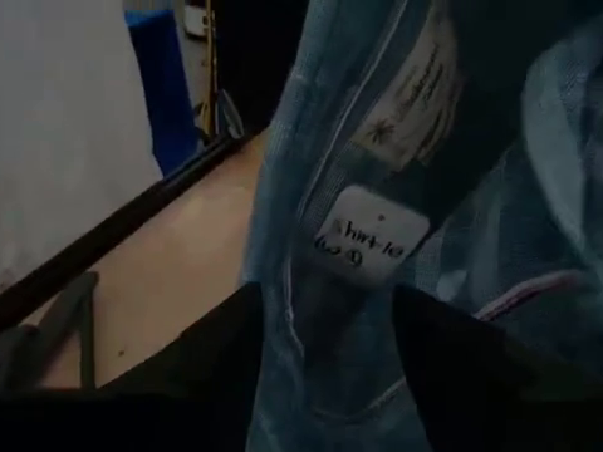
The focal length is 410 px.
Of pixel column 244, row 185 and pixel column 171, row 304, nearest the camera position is pixel column 171, row 304.
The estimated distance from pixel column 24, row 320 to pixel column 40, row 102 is 0.190 m.
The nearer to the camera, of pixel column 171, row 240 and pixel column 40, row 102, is pixel column 40, row 102.
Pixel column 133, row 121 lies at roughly 0.435 m from the camera.
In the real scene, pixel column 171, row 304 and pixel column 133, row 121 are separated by 0.210 m, point to point.
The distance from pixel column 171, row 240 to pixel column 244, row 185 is 0.121 m.
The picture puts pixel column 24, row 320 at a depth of 0.330 m.
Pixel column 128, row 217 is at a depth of 0.421 m.
